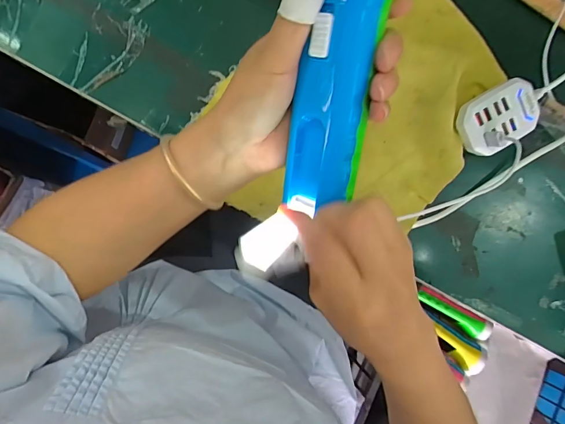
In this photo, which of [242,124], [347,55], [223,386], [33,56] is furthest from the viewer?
[33,56]

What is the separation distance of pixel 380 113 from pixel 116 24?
257 mm

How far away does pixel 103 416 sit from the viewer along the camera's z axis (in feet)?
0.607

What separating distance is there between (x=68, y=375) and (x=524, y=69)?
451mm

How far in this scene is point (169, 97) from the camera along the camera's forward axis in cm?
32.7

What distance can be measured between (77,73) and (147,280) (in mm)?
201

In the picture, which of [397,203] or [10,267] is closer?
[10,267]

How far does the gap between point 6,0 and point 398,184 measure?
1.230ft

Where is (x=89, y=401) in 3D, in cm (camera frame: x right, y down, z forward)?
(-9.7, 9.5, 18.9)

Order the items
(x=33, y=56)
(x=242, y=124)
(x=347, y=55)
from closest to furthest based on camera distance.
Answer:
1. (x=347, y=55)
2. (x=242, y=124)
3. (x=33, y=56)

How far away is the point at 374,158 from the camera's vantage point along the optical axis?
354 millimetres

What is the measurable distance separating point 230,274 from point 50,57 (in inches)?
11.09

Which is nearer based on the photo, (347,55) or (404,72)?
(347,55)

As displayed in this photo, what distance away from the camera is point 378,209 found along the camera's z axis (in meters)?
0.196

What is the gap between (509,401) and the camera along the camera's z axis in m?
0.739

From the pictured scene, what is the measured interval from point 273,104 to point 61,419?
7.40 inches

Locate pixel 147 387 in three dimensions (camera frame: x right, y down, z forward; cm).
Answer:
(-7.9, 10.2, 21.8)

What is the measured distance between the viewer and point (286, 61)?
19.8 centimetres

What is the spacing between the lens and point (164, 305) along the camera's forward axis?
364 mm

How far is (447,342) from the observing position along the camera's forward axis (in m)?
0.646

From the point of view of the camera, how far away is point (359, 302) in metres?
0.194

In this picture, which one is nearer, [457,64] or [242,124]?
[242,124]

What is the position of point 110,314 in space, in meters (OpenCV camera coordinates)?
(-0.161, 0.096, 0.350)
